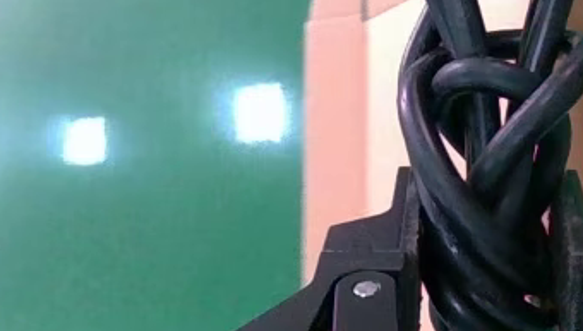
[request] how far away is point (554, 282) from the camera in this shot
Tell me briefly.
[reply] I'd say 0.135 m.
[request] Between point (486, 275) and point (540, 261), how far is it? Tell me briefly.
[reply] That's roughly 0.012 m.
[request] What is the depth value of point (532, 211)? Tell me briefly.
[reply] Approximately 0.139 m.
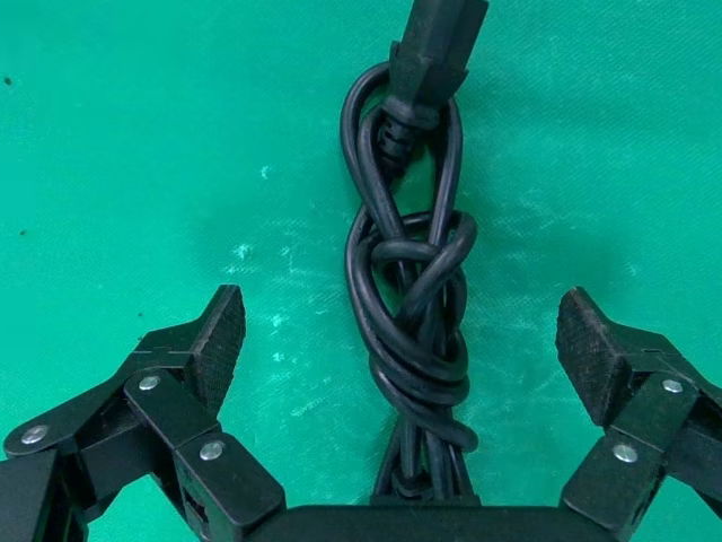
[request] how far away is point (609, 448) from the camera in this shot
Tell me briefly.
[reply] I'd say 0.083 m.
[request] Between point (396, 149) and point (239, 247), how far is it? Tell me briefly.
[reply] That's roughly 0.064 m.
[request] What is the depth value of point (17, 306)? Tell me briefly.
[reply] Approximately 0.181 m.
